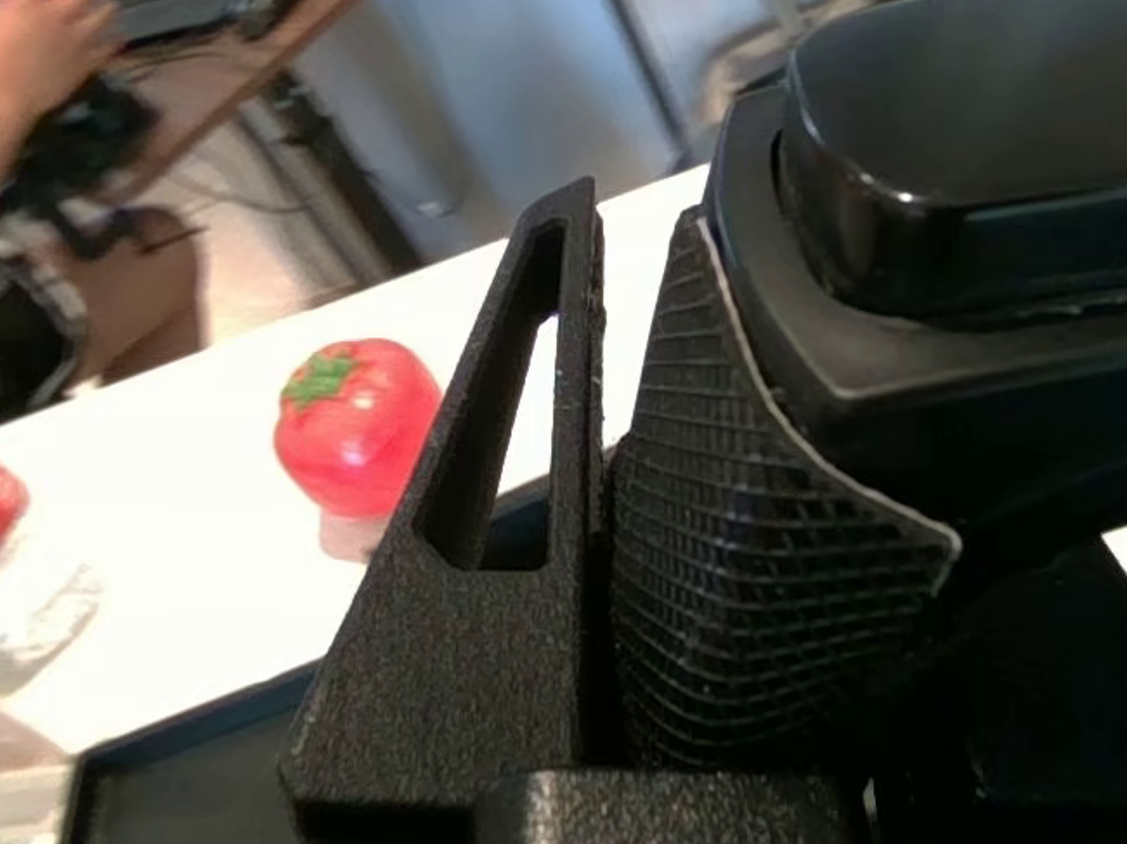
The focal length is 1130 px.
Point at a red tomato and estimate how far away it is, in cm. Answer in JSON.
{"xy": [358, 404], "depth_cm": 47.5}
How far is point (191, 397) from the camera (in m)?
0.61
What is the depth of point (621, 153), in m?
1.99
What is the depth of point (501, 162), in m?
1.99
